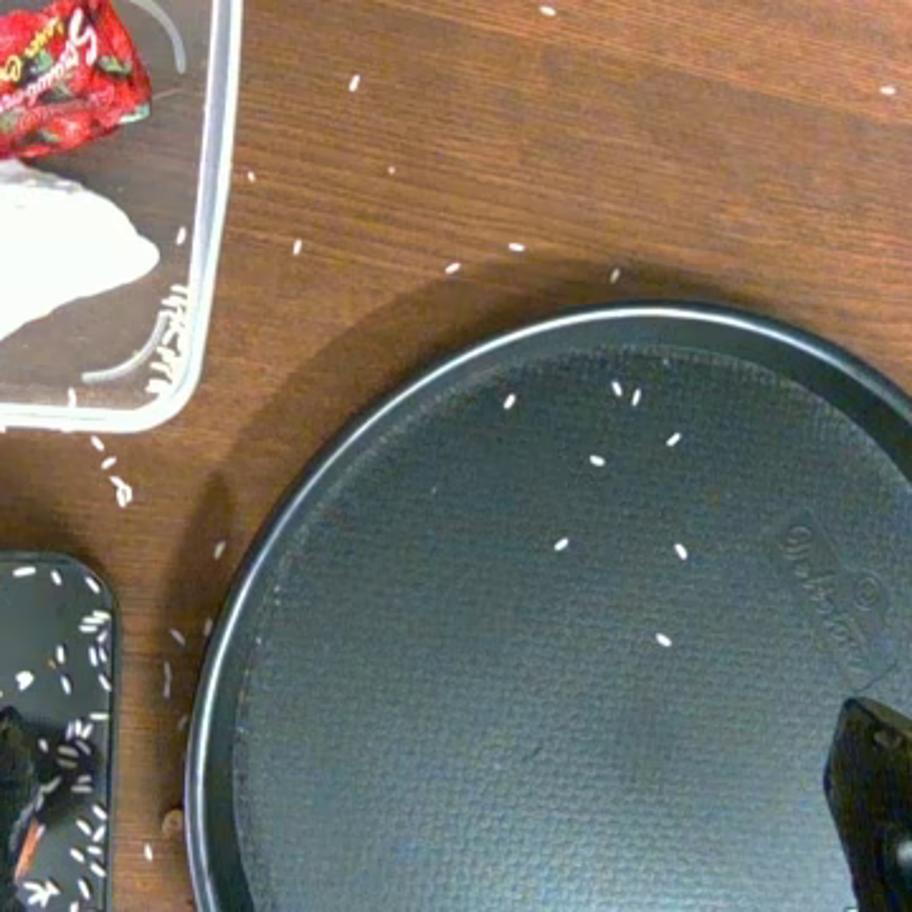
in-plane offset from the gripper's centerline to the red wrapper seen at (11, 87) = 14.8 cm left, then 6.3 cm up.
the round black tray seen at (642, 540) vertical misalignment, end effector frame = 10.9 cm down.
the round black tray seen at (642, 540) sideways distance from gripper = 8.4 cm right.
